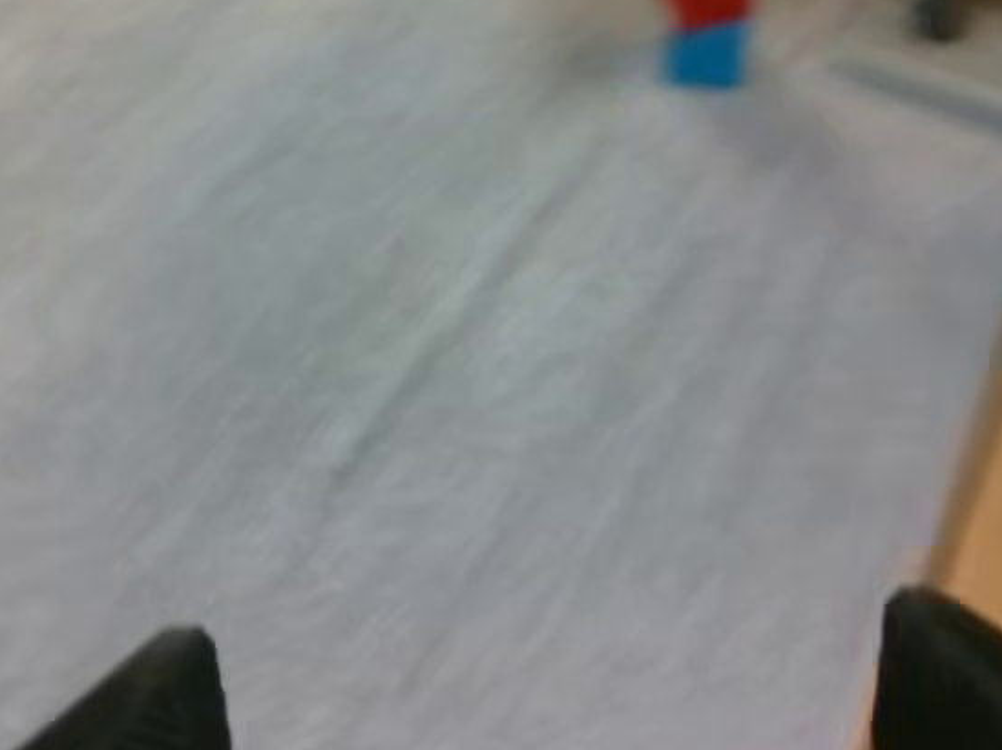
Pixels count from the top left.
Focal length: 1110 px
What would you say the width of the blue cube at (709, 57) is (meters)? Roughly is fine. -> 0.03 meters
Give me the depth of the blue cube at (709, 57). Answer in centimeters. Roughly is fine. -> 55 centimeters
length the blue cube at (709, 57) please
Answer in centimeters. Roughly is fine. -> 4 centimeters
